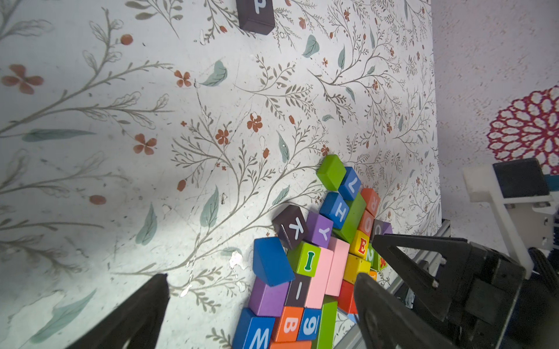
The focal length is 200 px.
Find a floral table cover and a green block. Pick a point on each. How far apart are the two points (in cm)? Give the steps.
Floral table cover: pixel (173, 121), depth: about 14.8 cm
Green block: pixel (330, 173), depth: about 23.1 cm
Difference in the image plane: about 15.0 cm
Depth difference = 23.1 - 14.8 = 8.3 cm
Distance = sqrt(difference in the image plane^2 + depth difference^2) = sqrt(15.0^2 + 8.3^2) = 17.1 cm
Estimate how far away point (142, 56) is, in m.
0.137
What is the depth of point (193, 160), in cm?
15.6
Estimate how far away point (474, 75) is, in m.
0.472
